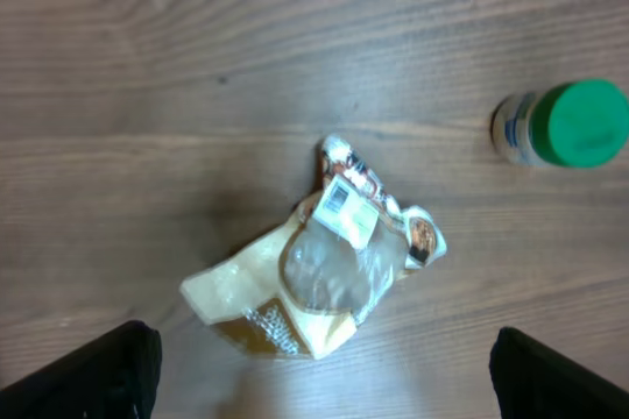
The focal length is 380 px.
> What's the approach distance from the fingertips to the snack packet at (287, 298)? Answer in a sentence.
The approach-axis offset between the TCP and the snack packet is 18.1 centimeters.
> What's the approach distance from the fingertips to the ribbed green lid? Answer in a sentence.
The approach-axis offset between the TCP and the ribbed green lid is 21.1 centimeters.
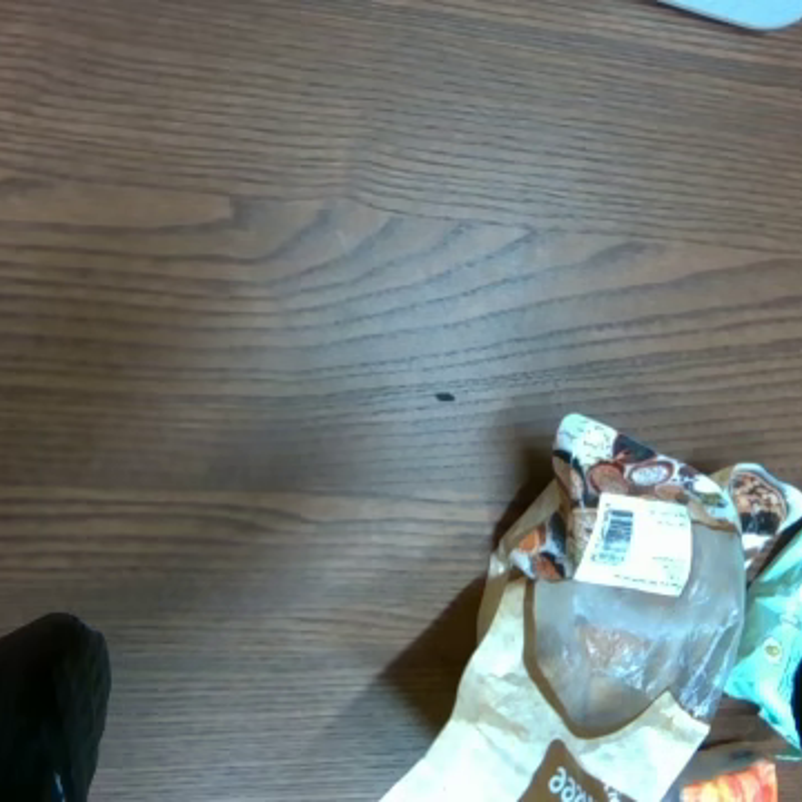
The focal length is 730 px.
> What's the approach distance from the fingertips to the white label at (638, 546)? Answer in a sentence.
The approach-axis offset between the TCP and the white label at (638, 546) is 16.6 centimeters.
